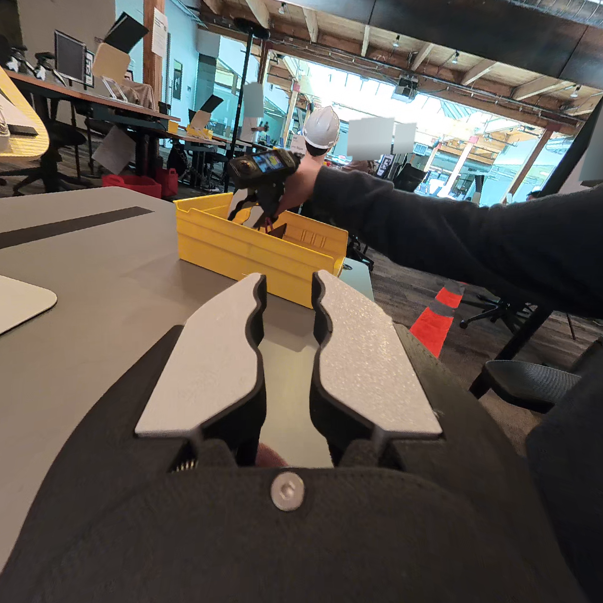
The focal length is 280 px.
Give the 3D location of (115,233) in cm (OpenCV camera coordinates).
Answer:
(-36.1, -13.1, 51.9)

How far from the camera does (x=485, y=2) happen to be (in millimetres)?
3071

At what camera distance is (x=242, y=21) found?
283.3 centimetres

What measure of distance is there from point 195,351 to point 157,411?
2.0 centimetres

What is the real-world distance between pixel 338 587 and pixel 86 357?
1.038 feet

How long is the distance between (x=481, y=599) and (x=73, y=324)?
0.381 meters

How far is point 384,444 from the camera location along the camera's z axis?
0.063m

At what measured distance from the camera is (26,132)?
26.4 centimetres

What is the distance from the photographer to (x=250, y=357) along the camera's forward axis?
0.263 feet

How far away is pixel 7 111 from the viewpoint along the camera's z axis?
0.826 feet

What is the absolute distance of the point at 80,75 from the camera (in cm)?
248.9

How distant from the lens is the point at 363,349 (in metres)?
0.084

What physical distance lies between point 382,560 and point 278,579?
0.051 feet

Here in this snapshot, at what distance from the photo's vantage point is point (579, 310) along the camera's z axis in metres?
0.362

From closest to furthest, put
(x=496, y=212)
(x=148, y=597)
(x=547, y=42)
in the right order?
1. (x=148, y=597)
2. (x=496, y=212)
3. (x=547, y=42)

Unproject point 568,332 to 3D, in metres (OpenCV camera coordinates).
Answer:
(2.827, 0.325, 3.123)

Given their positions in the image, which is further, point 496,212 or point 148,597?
point 496,212

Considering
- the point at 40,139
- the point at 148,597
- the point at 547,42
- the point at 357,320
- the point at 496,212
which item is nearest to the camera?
the point at 148,597

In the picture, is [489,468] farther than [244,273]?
No

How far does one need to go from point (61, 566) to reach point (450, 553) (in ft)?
0.190

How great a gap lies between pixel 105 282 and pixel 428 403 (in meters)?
0.441

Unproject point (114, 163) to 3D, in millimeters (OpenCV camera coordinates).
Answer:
(-2122, -1558, 3036)

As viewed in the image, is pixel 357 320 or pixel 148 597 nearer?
pixel 148 597
